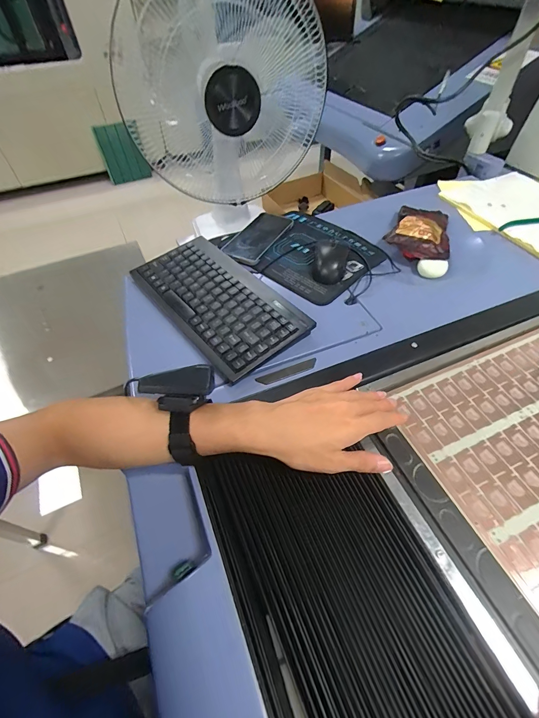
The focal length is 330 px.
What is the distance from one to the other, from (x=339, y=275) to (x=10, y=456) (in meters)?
0.482

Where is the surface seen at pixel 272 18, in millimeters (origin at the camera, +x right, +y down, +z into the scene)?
(7, -718, 688)

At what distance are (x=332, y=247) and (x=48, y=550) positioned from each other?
1.326m

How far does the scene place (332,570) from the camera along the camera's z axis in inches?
12.47

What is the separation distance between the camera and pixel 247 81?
0.699 meters

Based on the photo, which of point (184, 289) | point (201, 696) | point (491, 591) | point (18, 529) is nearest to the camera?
point (491, 591)

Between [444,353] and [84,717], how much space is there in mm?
595

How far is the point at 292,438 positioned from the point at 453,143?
153.5 centimetres

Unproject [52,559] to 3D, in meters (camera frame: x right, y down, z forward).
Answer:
(-0.737, 0.682, 1.110)

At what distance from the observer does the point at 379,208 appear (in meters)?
0.690

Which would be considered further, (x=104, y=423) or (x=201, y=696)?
(x=201, y=696)

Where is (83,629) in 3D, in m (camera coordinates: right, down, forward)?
(-0.251, 0.365, 0.440)

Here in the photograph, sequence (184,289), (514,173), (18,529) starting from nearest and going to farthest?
(184,289) → (514,173) → (18,529)

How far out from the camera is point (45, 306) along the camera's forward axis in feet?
3.215

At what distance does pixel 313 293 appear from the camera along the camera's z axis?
0.525 m

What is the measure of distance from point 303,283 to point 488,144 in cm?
63.7

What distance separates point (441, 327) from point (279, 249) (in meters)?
0.306

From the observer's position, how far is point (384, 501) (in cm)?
32.6

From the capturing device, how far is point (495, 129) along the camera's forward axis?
745 mm

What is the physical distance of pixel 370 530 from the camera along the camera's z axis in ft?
1.049

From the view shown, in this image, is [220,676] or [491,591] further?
[220,676]

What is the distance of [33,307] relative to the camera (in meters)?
0.975

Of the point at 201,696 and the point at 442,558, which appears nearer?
the point at 442,558
